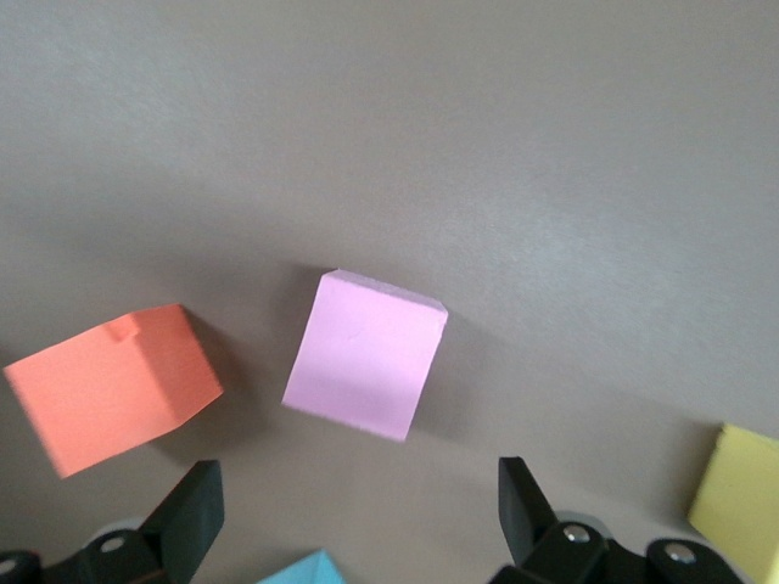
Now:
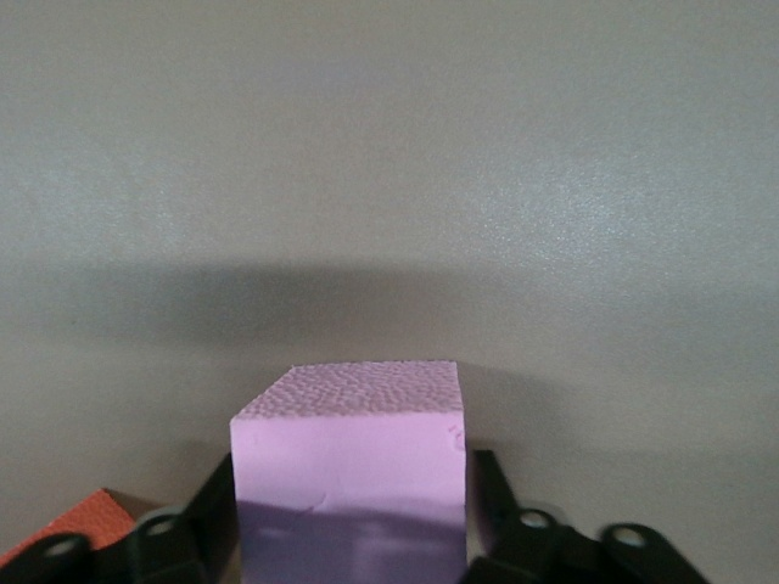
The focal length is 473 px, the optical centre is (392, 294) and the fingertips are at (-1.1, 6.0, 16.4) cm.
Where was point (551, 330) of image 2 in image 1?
[502, 304]
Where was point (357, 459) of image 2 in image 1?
[383, 318]
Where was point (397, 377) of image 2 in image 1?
[408, 294]
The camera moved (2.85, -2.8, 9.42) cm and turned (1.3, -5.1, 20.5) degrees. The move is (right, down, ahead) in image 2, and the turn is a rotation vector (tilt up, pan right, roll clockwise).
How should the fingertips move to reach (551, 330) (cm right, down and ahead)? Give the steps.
Match in image 1: (502, 304)
Lens distortion: small
Corrected for the turn = (502, 304) rotated by (-1.3, 5.1, -20.5) degrees = (545, 267)
Parallax in y = 267 - 330 = -63 px
Pixels from centre = 267 - 294 = -27 px
Depth = (focal length * move down - pixels from centre * move ahead) / parallax = (473 * (-2.8) - (-27) * 9.42) / (-63) = (-1324.4 - (-254.34)) / (-63) = -1070.06 / (-63) = 17.0 cm
Right of the camera = (x - centre x) * depth / focal length = (551 - 392) * 17.0 / 473 = 5.7 cm
Down from the camera = (y - centre y) * depth / focal length = (330 - 294) * 17.0 / 473 = 1.3 cm
From the fingertips = (right, down, depth) - fingertips = (5.7, 1.3, 17.0) - (-1.1, 6.0, 16.4) = (6.8, -4.7, 0.6) cm
Between the fingers? no
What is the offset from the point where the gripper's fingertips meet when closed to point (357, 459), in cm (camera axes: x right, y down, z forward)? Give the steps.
Match in image 1: (383, 318)
Lens distortion: small
Corrected for the turn = (383, 318) rotated by (-1.3, 5.1, -20.5) degrees = (435, 323)
Parallax in y = 323 - 459 = -136 px
Pixels from centre = 323 - 294 = 29 px
Depth = (focal length * move down - pixels from centre * move ahead) / parallax = (473 * (-2.8) - 29 * 9.42) / (-136) = (-1324.4 - 273.18) / (-136) = -1597.58 / (-136) = 11.7 cm
Right of the camera = (x - centre x) * depth / focal length = (357 - 392) * 11.7 / 473 = -0.9 cm
Down from the camera = (y - centre y) * depth / focal length = (459 - 294) * 11.7 / 473 = 4.1 cm
From the fingertips = (right, down, depth) - fingertips = (-0.9, 4.1, 11.7) - (-1.1, 6.0, 16.4) = (0.2, -1.9, -4.7) cm
Between the fingers? no
